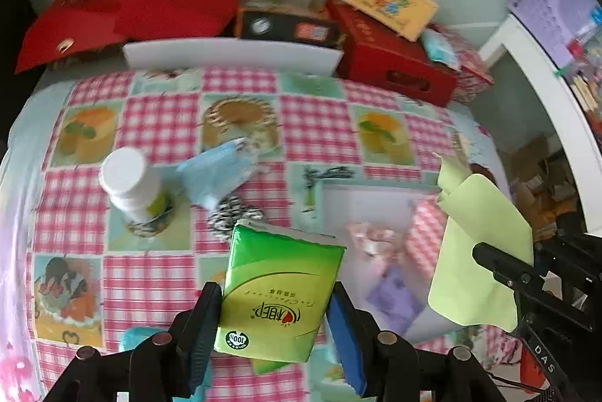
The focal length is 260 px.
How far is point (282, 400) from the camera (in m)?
0.271
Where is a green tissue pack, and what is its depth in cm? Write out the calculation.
Position in the image: (280, 277)
Endpoints: (225, 283), (326, 305)
Size in the image = √((326 − 225)² + (305 − 283)²) = 103 px
Real size ≈ 4.3 cm
Depth = focal length × real size ÷ size in the image = 260 × 4.3 ÷ 103 = 10.9 cm
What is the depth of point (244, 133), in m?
0.361
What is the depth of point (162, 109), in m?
0.347
